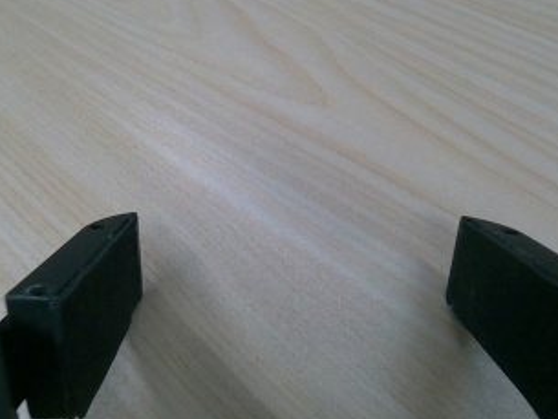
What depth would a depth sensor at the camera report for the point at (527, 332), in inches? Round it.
3
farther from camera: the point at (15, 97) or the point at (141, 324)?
point at (15, 97)
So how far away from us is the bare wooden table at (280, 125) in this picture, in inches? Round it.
5
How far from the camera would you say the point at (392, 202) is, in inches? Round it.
5
